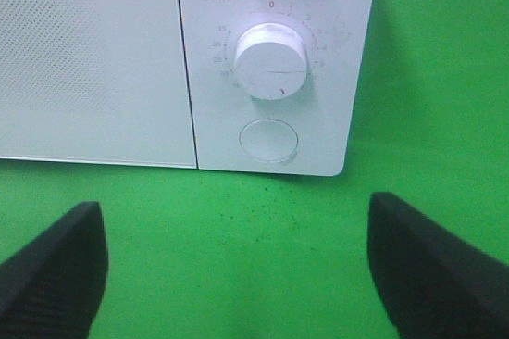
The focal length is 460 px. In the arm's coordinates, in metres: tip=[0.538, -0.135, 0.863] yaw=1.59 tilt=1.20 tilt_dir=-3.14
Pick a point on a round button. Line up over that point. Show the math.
Round button: at (268, 140)
Where the gripper would land: below the picture
Offset right in the picture ≈ 0.027 m
Offset up in the picture ≈ 0.135 m
Picture right, in the arm's axes = (cos(yaw), sin(yaw)) = (cos(1.59), sin(1.59)) = (-0.019, 1.000)
Picture up, in the arm's axes = (-sin(yaw), cos(yaw)) = (-1.000, -0.019)
Move = offset right * picture right + offset up * picture up = 0.027 * (-0.019, 1.000) + 0.135 * (-1.000, -0.019) = (-0.136, 0.024) m
Target = tip + move = (0.538, -0.135) + (-0.136, 0.024) = (0.402, -0.111) m
Distance to move = sqrt((-0.136)^2 + 0.024^2) = 0.138 m
Lined up before moving (within 0.02 m)? 0.138 >= 0.02, so no
